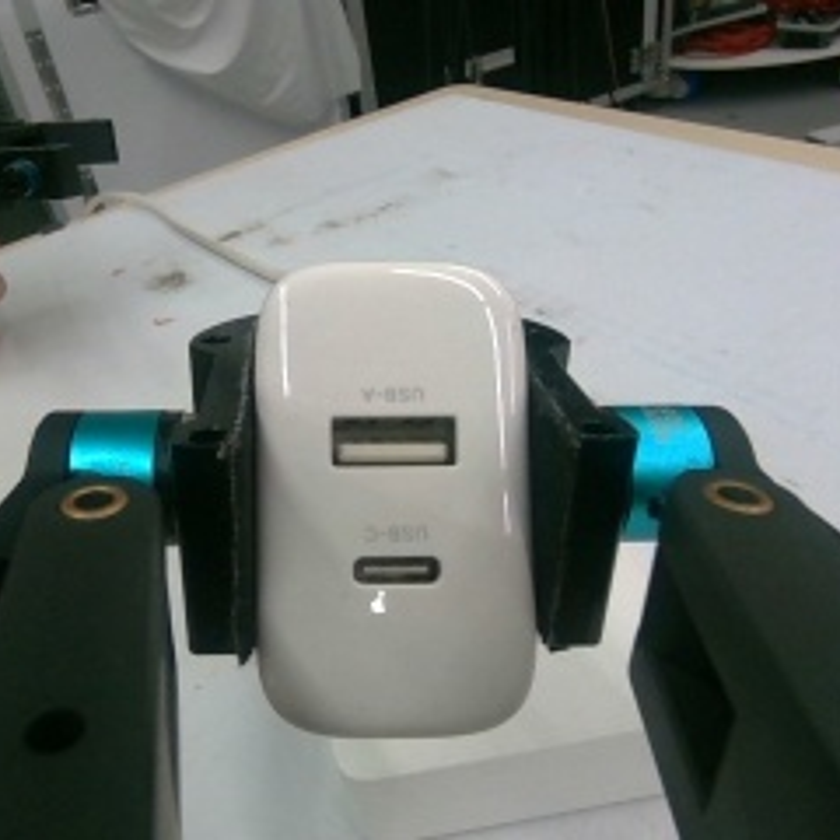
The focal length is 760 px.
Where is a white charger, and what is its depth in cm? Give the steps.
Pixel: (397, 642)
Opposite edges: (395, 264), (395, 736)
Size in pixels = 736 - 264 = 472 px
Actual size: about 5.9 cm
Distance from the camera = focal length * actual size / size in pixels = 760 * 5.9 / 472 = 9.5 cm
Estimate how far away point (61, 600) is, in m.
0.061
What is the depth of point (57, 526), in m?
0.071
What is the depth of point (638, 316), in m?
0.343
